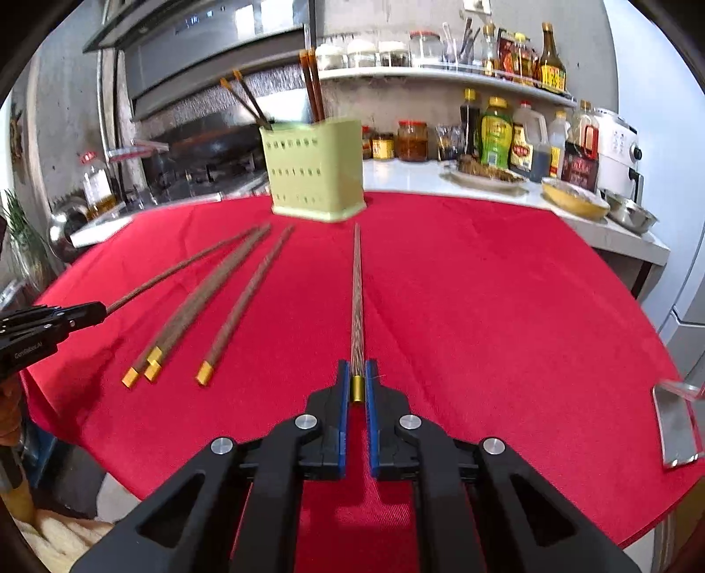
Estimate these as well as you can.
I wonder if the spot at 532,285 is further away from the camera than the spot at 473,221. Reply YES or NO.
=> NO
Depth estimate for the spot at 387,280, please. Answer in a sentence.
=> The depth of the spot at 387,280 is 236 mm.
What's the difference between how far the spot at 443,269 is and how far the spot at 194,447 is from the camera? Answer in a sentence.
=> The range offset of the spot at 443,269 beyond the spot at 194,447 is 127 mm.
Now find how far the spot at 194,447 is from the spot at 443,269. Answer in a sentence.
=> The vector from the spot at 443,269 to the spot at 194,447 has a length of 246 mm.
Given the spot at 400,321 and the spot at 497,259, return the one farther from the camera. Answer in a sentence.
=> Seen from the camera, of the spot at 400,321 and the spot at 497,259 the further one is the spot at 497,259.
